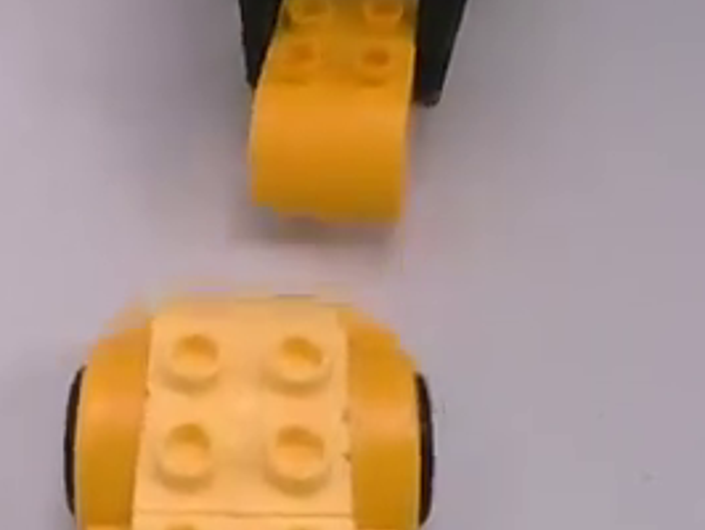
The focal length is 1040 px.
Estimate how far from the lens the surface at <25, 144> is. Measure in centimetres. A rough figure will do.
24
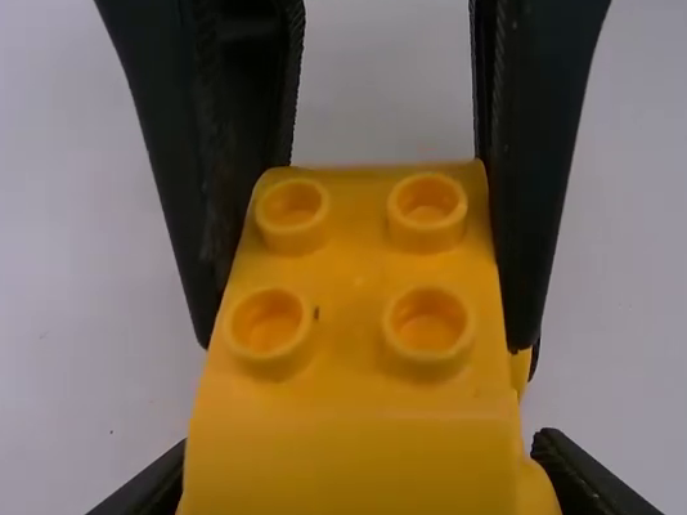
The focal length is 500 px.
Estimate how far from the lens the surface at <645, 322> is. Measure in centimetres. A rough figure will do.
12
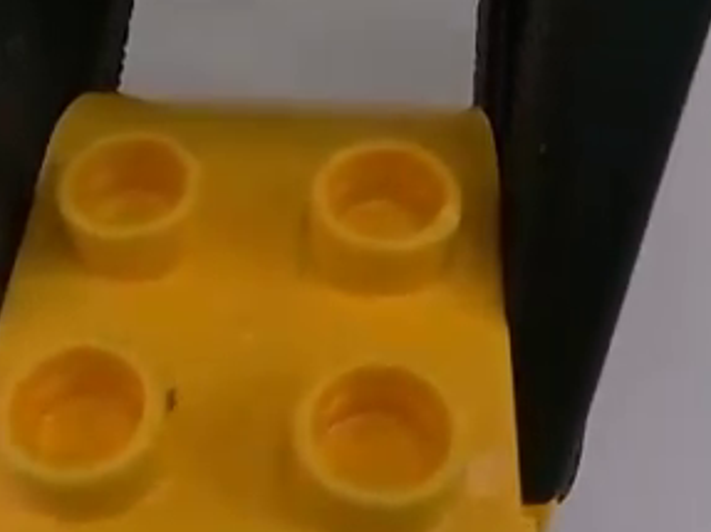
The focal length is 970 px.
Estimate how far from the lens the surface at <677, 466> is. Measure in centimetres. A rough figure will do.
12
